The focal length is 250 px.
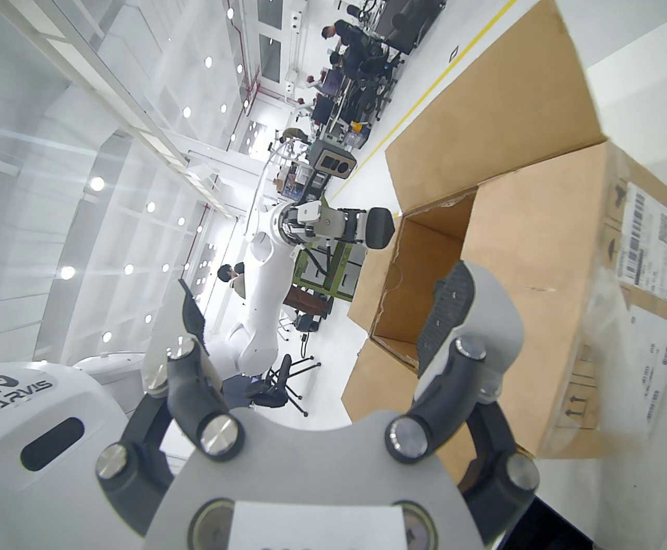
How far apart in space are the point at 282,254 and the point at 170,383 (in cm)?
36.7

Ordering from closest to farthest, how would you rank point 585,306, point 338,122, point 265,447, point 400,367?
point 265,447, point 585,306, point 400,367, point 338,122

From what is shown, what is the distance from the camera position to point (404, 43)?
295.5cm

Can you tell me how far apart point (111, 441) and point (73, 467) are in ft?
0.172

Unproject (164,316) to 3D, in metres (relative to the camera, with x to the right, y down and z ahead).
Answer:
(-0.066, 0.016, 0.093)

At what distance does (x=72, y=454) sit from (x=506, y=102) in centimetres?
53.1

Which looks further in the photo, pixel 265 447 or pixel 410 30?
pixel 410 30

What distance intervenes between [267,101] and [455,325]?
25.164 ft

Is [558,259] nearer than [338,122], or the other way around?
[558,259]

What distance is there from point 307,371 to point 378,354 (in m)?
3.129

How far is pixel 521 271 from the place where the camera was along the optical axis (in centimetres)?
21.6

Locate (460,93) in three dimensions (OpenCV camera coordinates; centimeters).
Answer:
(14.1, -20.3, 26.1)

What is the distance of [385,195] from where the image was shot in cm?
261.1

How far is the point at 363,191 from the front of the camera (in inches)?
132.41

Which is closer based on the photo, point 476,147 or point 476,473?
point 476,473

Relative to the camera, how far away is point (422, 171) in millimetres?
367

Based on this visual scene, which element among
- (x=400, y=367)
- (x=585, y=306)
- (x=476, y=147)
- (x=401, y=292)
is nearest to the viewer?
(x=585, y=306)

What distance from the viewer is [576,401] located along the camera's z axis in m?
0.166

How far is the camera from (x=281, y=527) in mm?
46

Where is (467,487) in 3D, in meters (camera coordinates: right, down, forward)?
(0.036, 0.058, 0.066)

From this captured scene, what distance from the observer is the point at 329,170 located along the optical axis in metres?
0.360

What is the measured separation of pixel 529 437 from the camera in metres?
0.175

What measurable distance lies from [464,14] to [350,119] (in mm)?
2080
